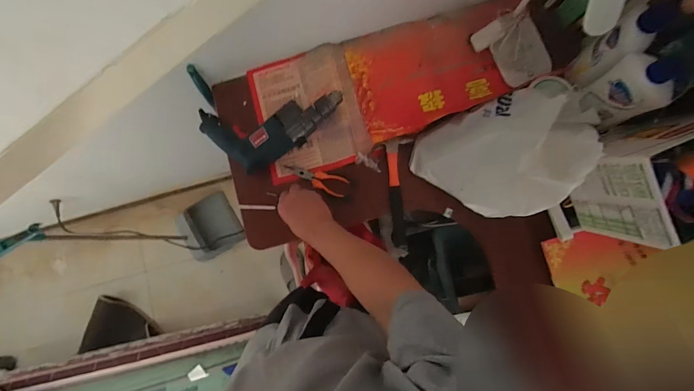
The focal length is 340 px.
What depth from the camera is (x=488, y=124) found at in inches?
25.83

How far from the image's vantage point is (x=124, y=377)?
3.597 feet

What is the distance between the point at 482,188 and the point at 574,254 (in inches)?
15.92

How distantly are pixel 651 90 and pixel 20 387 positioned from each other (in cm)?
186.0

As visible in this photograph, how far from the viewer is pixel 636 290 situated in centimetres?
66.6

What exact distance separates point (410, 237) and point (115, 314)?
1277 millimetres

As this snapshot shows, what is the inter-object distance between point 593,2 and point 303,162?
576 millimetres

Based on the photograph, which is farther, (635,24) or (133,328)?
(133,328)

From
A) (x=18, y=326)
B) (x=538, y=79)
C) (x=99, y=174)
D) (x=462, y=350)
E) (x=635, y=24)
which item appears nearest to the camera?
(x=635, y=24)

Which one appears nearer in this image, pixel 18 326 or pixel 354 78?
pixel 354 78

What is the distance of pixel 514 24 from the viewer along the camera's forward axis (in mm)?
720

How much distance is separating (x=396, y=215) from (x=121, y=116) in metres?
1.284

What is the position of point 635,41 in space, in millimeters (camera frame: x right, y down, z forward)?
(488, -261, 583)

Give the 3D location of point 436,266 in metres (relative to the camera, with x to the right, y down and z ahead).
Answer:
(0.325, 0.258, 1.249)

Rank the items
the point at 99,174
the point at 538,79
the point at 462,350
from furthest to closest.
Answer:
the point at 99,174
the point at 462,350
the point at 538,79

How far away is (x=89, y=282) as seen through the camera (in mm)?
1598

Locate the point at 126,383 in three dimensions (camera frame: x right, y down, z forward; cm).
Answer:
(-70.0, 59.7, 109.2)

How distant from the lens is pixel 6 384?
45.02 inches

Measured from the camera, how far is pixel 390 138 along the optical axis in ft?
2.376

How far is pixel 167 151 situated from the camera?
1.562 metres

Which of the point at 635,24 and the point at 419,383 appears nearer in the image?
the point at 419,383

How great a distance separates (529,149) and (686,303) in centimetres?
36.7

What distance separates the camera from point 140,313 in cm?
149.6
